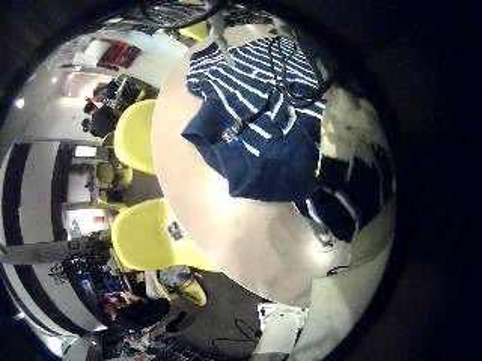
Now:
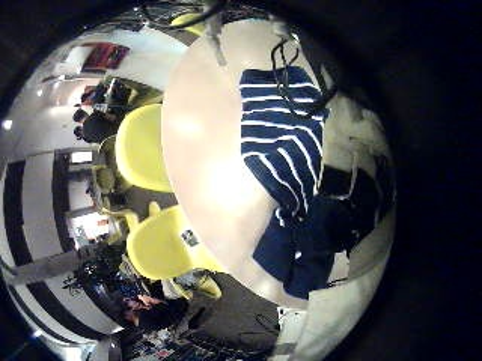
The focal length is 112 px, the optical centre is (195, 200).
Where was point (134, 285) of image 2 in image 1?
[117, 279]
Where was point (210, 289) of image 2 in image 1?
[194, 294]
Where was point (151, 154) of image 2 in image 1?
[144, 139]
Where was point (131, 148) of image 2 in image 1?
[128, 132]
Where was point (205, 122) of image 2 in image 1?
[184, 102]
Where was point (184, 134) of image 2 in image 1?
[168, 114]
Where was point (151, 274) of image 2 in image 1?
[132, 263]
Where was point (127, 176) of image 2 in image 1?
[120, 156]
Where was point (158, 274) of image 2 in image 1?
[140, 264]
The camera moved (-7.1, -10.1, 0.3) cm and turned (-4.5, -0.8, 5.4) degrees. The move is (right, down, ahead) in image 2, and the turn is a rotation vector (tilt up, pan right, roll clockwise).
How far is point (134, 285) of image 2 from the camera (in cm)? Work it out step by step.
Match in image 1: (117, 279)
Lens distortion: too large to triangulate
Depth ≈ 114.4 cm
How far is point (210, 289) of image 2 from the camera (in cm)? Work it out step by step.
Match in image 1: (194, 294)
Lens distortion: too large to triangulate
Depth ≈ 123.8 cm
